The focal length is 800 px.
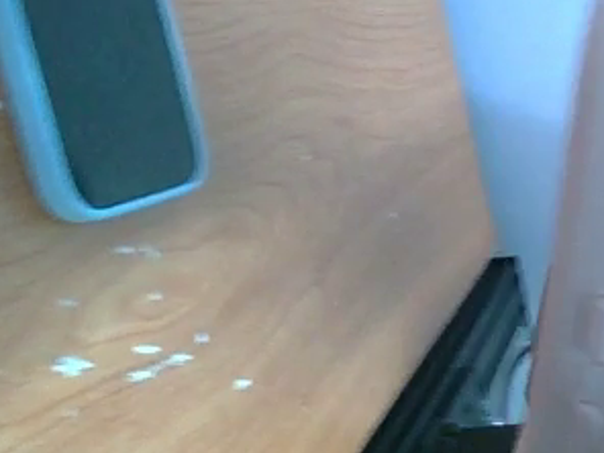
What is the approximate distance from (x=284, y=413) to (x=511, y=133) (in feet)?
1.464

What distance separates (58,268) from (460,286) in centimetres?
39.8

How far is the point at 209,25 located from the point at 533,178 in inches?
17.73

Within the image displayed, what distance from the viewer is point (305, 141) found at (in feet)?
1.370

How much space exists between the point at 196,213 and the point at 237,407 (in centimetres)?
8.0

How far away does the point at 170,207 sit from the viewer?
315mm

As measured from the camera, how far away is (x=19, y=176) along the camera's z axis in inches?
9.98

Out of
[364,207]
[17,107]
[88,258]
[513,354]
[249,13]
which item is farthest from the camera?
[513,354]

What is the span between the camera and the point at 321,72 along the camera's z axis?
447 millimetres

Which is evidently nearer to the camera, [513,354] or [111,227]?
[111,227]

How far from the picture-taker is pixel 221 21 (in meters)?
0.366

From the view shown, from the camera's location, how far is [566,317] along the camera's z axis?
8.5 centimetres

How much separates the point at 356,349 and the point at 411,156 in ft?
0.573

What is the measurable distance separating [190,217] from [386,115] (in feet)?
0.776

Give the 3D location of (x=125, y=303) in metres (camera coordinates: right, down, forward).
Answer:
(-0.059, 0.026, 0.284)

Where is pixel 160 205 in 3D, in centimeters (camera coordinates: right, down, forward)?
(-5.1, -0.8, 30.8)

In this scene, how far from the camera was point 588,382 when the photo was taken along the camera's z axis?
0.085m

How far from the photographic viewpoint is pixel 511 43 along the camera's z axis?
701 mm

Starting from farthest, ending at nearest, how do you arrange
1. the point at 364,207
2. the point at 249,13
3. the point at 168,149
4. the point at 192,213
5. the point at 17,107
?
the point at 364,207 → the point at 249,13 → the point at 192,213 → the point at 168,149 → the point at 17,107

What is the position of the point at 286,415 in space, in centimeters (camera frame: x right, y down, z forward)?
(-0.6, 8.5, 36.3)

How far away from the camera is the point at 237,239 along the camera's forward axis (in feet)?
1.150

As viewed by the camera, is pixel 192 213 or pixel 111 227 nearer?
pixel 111 227
